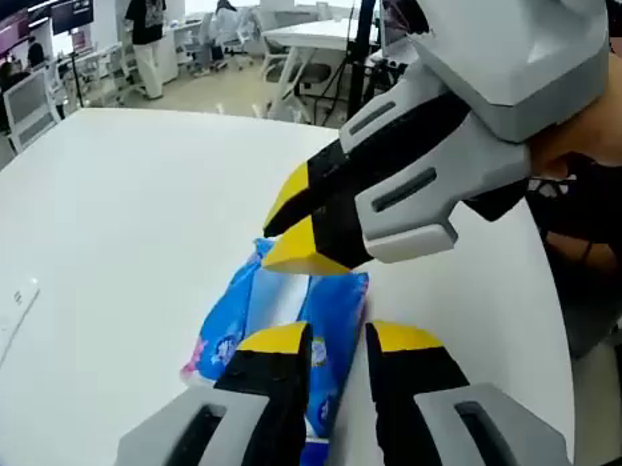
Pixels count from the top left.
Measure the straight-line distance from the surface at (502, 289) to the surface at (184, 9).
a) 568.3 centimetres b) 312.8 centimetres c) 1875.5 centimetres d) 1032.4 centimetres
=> a
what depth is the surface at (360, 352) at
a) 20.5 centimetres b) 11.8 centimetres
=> a
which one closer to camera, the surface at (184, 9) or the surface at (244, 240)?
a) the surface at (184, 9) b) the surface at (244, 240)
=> b
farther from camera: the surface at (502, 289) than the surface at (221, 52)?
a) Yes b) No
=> b
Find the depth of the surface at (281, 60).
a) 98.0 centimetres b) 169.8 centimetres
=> b
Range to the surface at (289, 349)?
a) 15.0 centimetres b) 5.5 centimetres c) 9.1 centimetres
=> c
